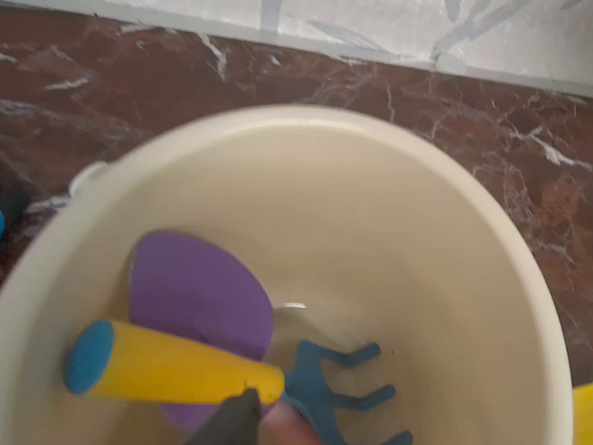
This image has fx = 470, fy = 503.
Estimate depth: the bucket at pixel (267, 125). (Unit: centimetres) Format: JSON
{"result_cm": 23.5}

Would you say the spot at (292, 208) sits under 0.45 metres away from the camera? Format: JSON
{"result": true}

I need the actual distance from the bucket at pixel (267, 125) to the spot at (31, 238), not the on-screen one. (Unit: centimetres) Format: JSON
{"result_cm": 23.2}

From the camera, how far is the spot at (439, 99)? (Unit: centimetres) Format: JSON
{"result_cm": 50.7}

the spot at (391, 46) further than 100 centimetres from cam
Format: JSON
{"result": false}

